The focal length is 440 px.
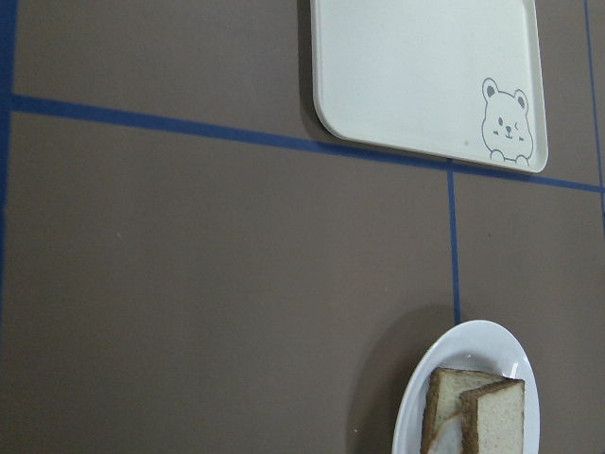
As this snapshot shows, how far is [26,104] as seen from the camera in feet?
0.817

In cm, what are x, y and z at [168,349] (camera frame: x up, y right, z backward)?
(-7.8, -8.7, -28.6)

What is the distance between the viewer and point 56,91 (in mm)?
258

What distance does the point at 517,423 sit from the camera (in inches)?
16.98

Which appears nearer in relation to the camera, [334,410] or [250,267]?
[250,267]

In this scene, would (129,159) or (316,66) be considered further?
(316,66)

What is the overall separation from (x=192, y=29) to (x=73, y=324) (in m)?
0.212

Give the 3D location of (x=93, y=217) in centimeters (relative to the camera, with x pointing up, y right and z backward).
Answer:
(0.8, -12.6, -26.5)

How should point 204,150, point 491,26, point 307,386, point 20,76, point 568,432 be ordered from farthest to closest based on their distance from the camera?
point 568,432 > point 491,26 > point 307,386 > point 204,150 > point 20,76

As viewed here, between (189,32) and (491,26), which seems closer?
(189,32)

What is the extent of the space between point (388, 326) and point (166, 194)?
23.2cm

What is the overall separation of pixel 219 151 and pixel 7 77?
131 millimetres

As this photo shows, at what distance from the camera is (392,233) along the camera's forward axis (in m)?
0.416

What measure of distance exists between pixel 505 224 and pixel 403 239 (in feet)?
0.604

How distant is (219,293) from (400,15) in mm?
330

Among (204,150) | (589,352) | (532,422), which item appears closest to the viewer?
(204,150)

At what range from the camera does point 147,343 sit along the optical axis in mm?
278

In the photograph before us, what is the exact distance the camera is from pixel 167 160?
0.966 feet

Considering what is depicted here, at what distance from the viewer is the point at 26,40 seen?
25.1 centimetres

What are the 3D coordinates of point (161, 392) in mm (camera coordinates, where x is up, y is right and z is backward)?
(-104, -90, -281)

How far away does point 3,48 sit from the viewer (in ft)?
0.801

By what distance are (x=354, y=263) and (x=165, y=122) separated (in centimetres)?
19.3

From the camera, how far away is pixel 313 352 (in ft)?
1.156
